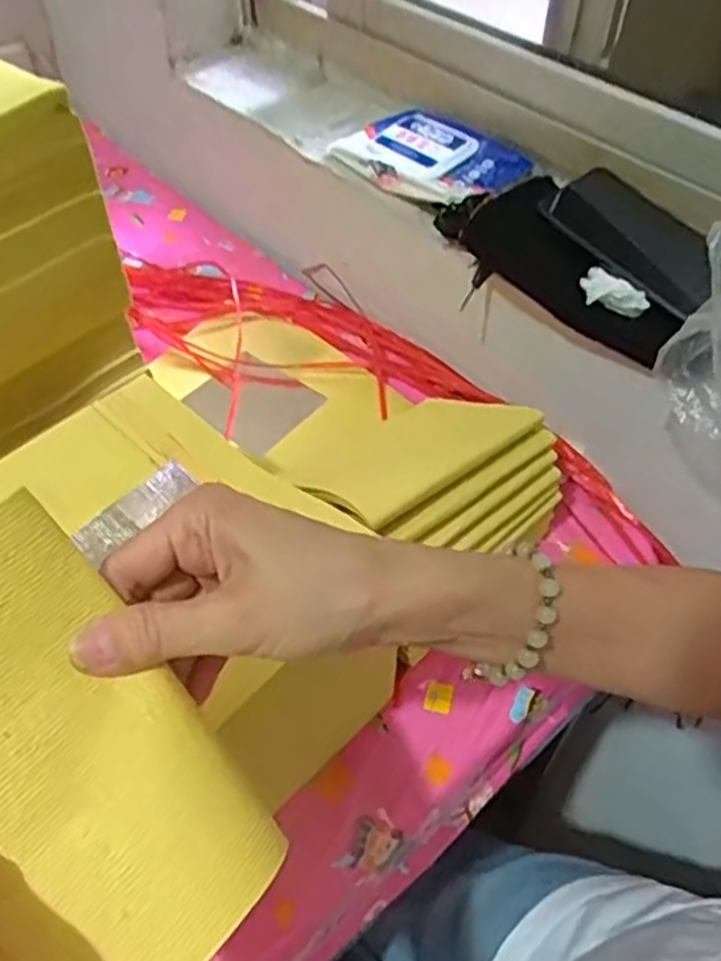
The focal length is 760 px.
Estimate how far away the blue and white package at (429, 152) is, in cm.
66.3
